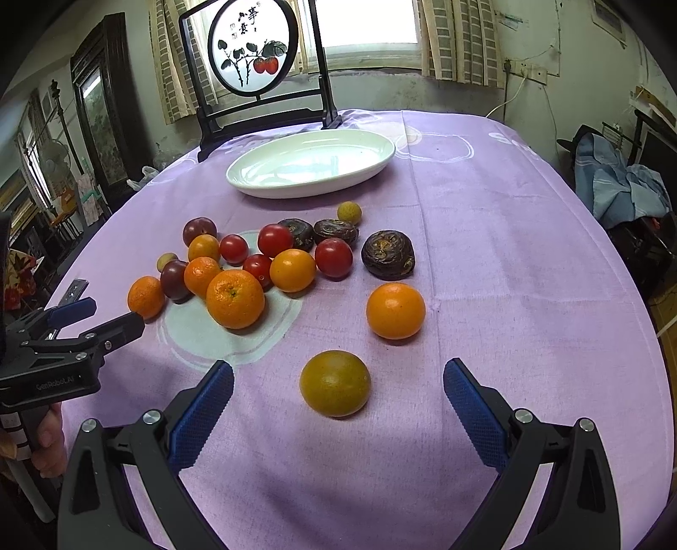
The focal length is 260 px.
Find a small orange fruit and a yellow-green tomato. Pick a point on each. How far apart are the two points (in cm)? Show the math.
Small orange fruit: pixel (394, 310), depth ≈ 15.5 cm
Yellow-green tomato: pixel (335, 383), depth ≈ 12.7 cm
Gap across the image ≈ 5.0 cm
Depth gap = 15.5 - 12.7 = 2.8 cm
Distance = sqrt(gap across the image^2 + depth gap^2) = sqrt(5.0^2 + 2.8^2) = 5.7 cm
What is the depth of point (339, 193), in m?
0.315
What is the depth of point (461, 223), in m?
0.247
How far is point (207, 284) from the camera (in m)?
0.195
